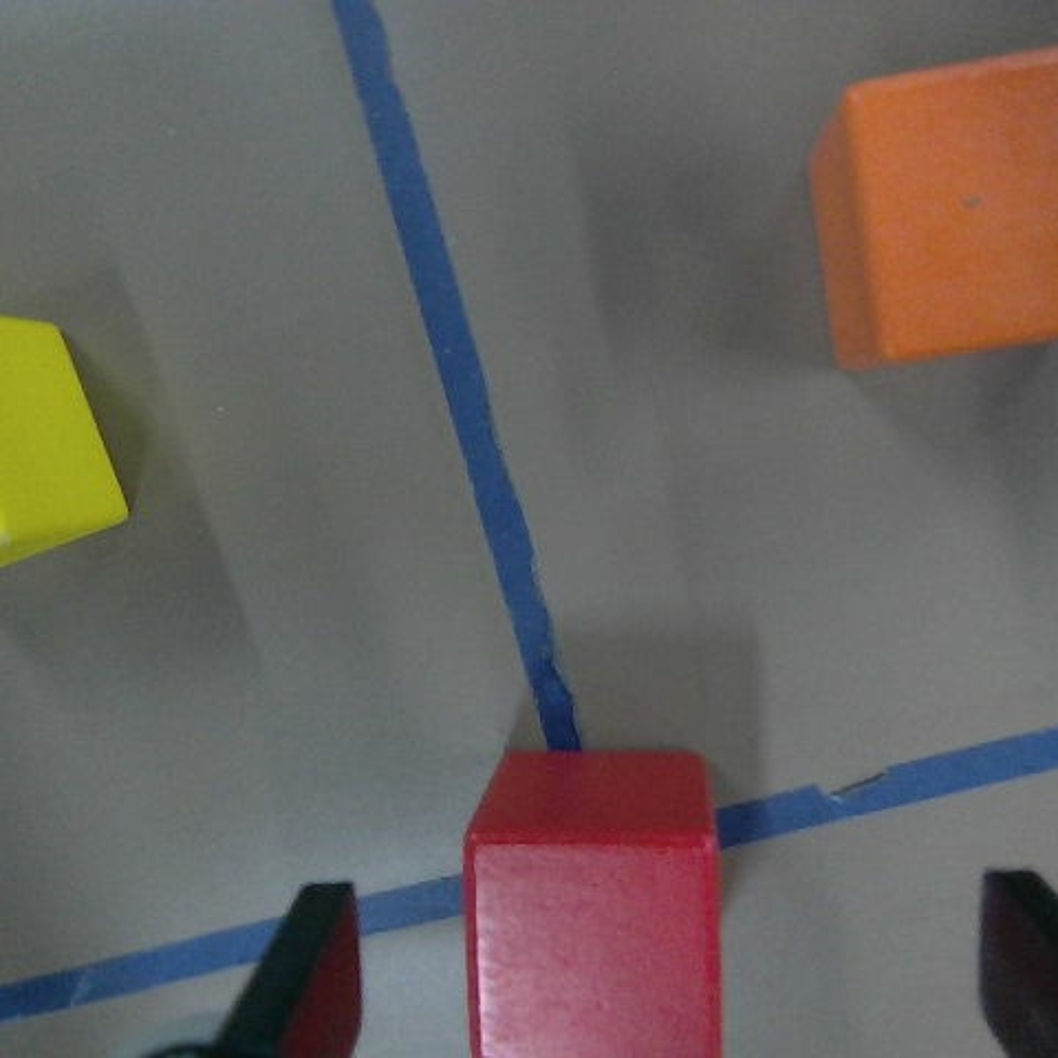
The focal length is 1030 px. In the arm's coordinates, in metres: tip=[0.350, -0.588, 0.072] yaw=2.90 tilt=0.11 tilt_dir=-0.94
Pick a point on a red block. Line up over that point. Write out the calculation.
Red block: pixel (589, 847)
Going straight down, the gripper lands at: (664, 806)
Error right in the image ≈ -0.015 m
Error up in the image ≈ -0.006 m
Image right, in the arm's axes = (cos(yaw), sin(yaw)) = (cos(2.90), sin(2.90)) = (-0.971, 0.239)
Image up, in the arm's axes = (-sin(yaw), cos(yaw)) = (-0.239, -0.971)
Move = error right · image right + error up · image up = -0.015 · (-0.971, 0.239) + (-0.006) · (-0.239, -0.971) = (0.016, 0.002) m
New position = tip + move = (0.350, -0.588) + (0.016, 0.002) = (0.366, -0.586) m
Distance to move = √(0.016² + 0.002²) = 0.016 m
Lined up to begin with (within 0.02 m)? 0.016 < 0.02, so yes
